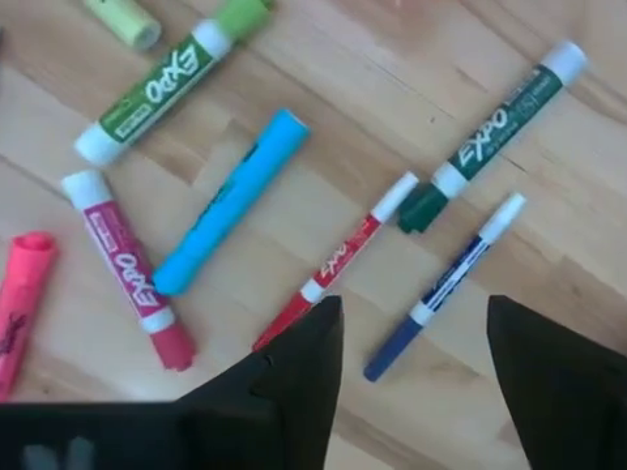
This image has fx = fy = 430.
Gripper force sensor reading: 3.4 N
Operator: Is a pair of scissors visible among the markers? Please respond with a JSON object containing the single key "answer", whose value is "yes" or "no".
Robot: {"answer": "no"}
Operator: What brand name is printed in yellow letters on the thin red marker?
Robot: The brand name on the thin red marker is EXPO, but its letters are white rather than yellow.
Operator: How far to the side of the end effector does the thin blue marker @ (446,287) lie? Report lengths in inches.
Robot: right: 1.1 inches
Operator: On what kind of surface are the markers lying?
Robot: The markers are lying on a light-coloured wooden surface.
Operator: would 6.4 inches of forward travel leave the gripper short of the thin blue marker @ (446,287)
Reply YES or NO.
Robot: NO
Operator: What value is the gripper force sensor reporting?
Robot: 3.4 N
